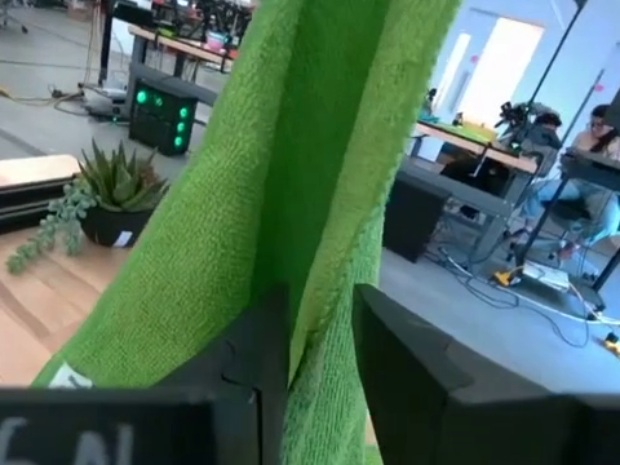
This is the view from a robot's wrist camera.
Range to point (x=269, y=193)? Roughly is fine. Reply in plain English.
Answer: It's 13 centimeters away.
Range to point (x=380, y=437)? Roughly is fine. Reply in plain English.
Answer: It's 8 centimeters away.
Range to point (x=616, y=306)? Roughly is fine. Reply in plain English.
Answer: It's 327 centimeters away.
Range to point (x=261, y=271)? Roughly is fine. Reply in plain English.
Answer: It's 13 centimeters away.
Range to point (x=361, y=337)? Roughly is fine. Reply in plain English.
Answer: It's 9 centimeters away.
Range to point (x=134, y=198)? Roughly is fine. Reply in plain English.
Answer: It's 45 centimeters away.
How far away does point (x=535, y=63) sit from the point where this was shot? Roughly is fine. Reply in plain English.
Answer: 364 centimeters from the camera.
